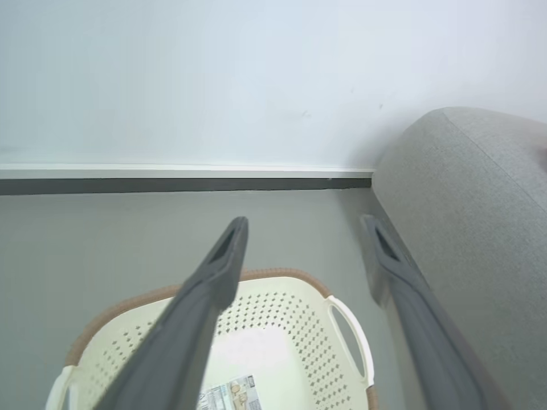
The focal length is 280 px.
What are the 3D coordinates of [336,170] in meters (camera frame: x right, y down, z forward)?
(0.159, -0.086, 0.688)

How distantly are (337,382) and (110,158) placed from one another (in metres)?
0.518

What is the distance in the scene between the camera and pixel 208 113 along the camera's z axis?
509 millimetres

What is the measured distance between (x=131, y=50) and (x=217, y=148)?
0.206 m

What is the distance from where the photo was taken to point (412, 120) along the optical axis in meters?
0.649

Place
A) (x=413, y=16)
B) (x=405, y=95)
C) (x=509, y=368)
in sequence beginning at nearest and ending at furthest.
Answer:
1. (x=509, y=368)
2. (x=413, y=16)
3. (x=405, y=95)

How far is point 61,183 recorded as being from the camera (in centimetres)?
51.9

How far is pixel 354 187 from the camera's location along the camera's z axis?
0.749m

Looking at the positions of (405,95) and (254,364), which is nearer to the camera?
(254,364)

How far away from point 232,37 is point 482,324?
1.885 feet

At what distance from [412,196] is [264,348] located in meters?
0.379

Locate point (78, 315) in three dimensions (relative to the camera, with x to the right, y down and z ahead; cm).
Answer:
(-27.5, 15.6, 40.2)

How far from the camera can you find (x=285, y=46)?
0.463m

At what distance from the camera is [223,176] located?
1.966 feet

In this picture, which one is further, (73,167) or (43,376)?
(73,167)

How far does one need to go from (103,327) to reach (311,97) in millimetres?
484

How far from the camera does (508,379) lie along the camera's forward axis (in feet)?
1.075

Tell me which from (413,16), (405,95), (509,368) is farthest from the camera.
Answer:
(405,95)

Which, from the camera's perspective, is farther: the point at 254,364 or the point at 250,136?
the point at 250,136

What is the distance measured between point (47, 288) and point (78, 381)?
8.82 inches

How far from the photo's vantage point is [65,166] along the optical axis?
0.499 meters

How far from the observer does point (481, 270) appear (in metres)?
0.374

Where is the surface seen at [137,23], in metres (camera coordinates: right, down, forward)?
(-0.183, -0.246, 0.394)
